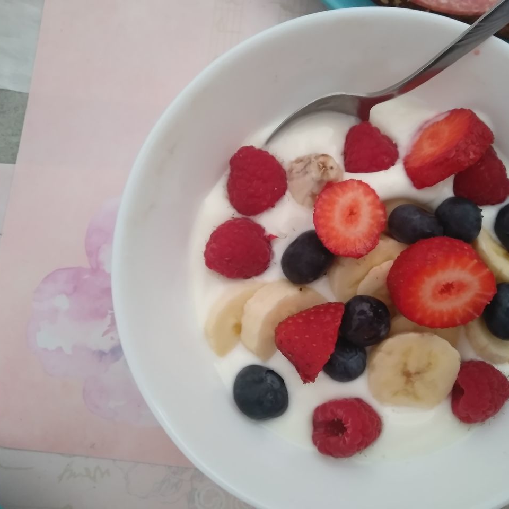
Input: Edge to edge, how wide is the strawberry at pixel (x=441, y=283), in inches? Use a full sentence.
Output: The physical width of the strawberry at pixel (x=441, y=283) comes out to 1.2 in.
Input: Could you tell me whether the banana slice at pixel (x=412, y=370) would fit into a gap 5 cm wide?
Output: Yes
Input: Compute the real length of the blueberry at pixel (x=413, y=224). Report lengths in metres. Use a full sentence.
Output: Tip to tip, the blueberry at pixel (x=413, y=224) measures about 0.016 m.
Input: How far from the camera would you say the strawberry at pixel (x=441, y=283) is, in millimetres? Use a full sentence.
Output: Seen from the camera, the strawberry at pixel (x=441, y=283) lies at a depth of 222 mm.
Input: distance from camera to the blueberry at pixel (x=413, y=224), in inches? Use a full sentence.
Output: In this image, the depth of the blueberry at pixel (x=413, y=224) is roughly 9.0 in.
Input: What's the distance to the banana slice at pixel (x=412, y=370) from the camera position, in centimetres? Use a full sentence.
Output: From the viewpoint of this photo, the banana slice at pixel (x=412, y=370) is 23.2 cm away.
